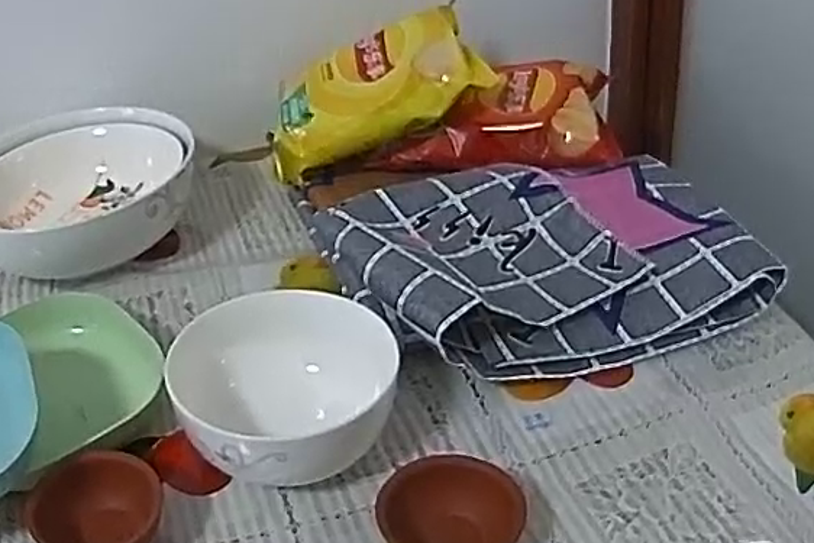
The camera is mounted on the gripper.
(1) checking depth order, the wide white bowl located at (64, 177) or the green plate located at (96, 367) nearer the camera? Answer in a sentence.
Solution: Weighing the wide white bowl located at (64, 177) against the green plate located at (96, 367) for camera distance, the nearer is the green plate.
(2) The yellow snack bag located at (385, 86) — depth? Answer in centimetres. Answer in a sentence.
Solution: From the viewpoint of this photo, the yellow snack bag located at (385, 86) is 66.9 cm away.
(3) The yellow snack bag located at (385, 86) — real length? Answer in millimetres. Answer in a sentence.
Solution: At its longest, the yellow snack bag located at (385, 86) measures roughly 167 mm.
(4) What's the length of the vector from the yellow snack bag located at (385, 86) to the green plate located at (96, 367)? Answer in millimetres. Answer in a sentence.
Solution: A straight line from the yellow snack bag located at (385, 86) to the green plate located at (96, 367) would be 303 mm long.
